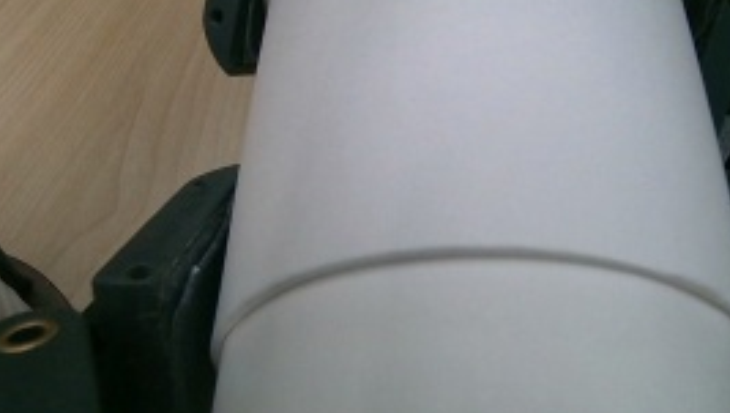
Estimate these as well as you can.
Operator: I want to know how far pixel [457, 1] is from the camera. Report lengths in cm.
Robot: I'd estimate 7cm.
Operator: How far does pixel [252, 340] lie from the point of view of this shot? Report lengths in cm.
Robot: About 6cm from the camera.
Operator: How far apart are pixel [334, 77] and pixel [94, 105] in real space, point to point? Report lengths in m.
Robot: The distance is about 0.24m.
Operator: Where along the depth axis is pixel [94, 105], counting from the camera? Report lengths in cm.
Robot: The camera is 27cm from pixel [94, 105].
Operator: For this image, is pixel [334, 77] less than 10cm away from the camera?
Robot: yes
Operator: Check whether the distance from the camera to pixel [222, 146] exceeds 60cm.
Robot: no
